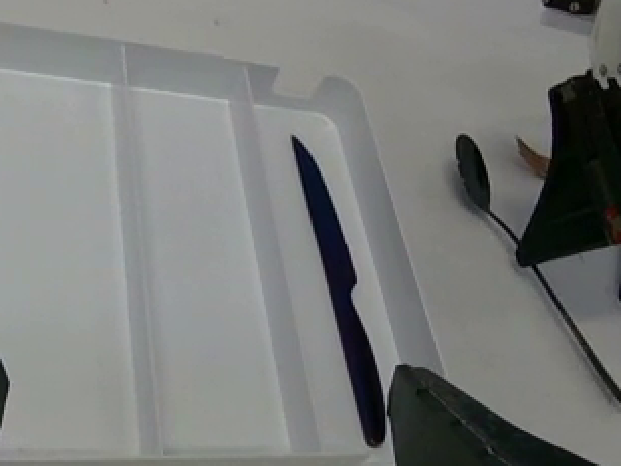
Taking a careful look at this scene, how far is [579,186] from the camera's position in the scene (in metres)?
0.488

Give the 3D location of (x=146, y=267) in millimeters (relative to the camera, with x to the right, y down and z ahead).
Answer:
(-90, 19, 428)

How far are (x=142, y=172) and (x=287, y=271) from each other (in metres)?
0.104

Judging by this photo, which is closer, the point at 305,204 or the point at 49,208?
the point at 49,208

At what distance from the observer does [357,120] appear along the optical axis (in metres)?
0.542

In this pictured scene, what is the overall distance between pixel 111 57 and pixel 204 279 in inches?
6.00

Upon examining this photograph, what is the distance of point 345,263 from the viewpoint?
1.604ft

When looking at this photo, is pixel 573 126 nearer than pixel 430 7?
Yes

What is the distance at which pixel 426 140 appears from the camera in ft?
1.961

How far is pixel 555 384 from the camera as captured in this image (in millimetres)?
509

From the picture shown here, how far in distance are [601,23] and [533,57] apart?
0.259 meters

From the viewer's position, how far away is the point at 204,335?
0.419 metres

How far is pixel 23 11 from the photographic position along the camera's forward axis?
0.508 m

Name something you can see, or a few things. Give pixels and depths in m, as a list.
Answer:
- black spoon (470,172): 0.572 m

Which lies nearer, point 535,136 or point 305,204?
point 305,204

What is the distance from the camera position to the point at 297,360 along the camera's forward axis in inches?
16.90

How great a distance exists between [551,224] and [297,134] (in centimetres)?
17.2

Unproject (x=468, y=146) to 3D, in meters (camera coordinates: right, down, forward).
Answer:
(0.111, -0.061, 0.585)
